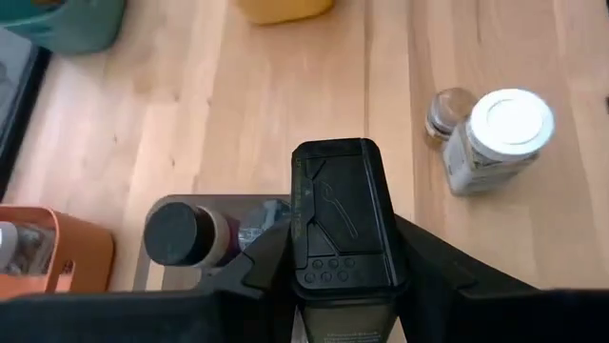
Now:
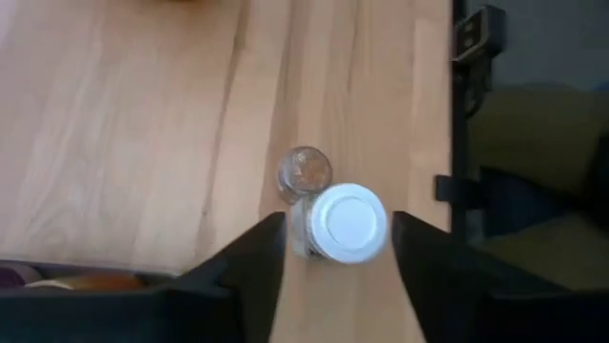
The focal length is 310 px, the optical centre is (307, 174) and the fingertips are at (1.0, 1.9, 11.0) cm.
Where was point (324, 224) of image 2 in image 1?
[487, 126]
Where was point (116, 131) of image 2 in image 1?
[290, 124]
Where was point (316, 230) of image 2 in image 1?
[478, 132]
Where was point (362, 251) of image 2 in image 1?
[536, 138]
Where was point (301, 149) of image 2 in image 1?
[444, 91]
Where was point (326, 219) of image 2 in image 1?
[487, 122]
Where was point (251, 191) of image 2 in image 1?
[404, 156]
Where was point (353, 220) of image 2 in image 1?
[515, 117]
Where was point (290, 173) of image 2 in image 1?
[439, 112]
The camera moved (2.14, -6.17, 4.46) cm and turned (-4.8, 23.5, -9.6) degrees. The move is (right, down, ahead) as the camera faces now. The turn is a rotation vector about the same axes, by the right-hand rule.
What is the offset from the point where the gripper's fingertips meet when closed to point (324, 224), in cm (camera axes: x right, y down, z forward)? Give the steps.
Match in image 1: (487, 126)
Lens distortion: small
Without the rotation = (487, 126) rotated by (4.8, -23.5, 9.6) degrees = (351, 124)
Disparity in y = 124 - 224 = -100 px
Pixels from centre = 124 - 174 = -50 px
Depth = (focal length * move down - pixels from centre * move ahead) / disparity = (310 * (-6.17) - (-50) * 4.46) / (-100) = (-1912.7 - (-223)) / (-100) = -1689.7 / (-100) = 16.9 cm
Right of the camera = (x - centre x) * depth / focal length = (324 - 307) * 16.9 / 310 = 0.9 cm
Down from the camera = (y - centre y) * depth / focal length = (224 - 174) * 16.9 / 310 = 2.7 cm
From the fingertips = (right, down, depth) - fingertips = (0.9, 2.7, 16.9) - (1.0, 1.9, 11.0) = (-0.1, 0.8, 5.9) cm
Between the fingers? no
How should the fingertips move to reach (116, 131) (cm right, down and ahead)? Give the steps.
Match in image 1: (290, 124)
Lens distortion: small
Without the rotation = (290, 124) rotated by (4.8, -23.5, 9.6) degrees = (163, 75)
Disparity in y = 75 - 131 = -56 px
Pixels from centre = 75 - 174 = -99 px
Depth = (focal length * move down - pixels from centre * move ahead) / disparity = (310 * (-6.17) - (-99) * 4.46) / (-56) = (-1912.7 - (-441.54)) / (-56) = -1471.16 / (-56) = 26.3 cm
Right of the camera ≈ -16.4 cm
Down from the camera ≈ -3.6 cm
From the fingertips = (right, down, depth) - fingertips = (-16.4, -3.6, 26.3) - (1.0, 1.9, 11.0) = (-17.4, -5.5, 15.3) cm
Between the fingers? no
